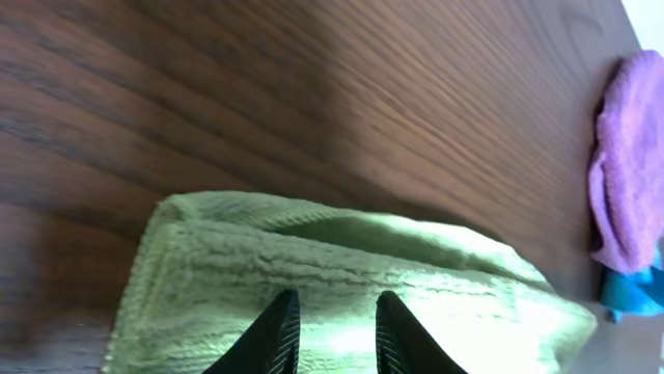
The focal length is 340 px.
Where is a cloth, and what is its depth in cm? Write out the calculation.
Pixel: (626, 177)
Edges: (626, 61), (626, 272)
Span in pixels = 272 − 61 = 211 px
True span ≈ 23.2 cm
Depth = focal length × true span ÷ span in pixels = 340 × 23.2 ÷ 211 = 37.4 cm
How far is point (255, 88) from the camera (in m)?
0.119
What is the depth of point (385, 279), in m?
0.123
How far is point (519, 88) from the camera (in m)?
0.239
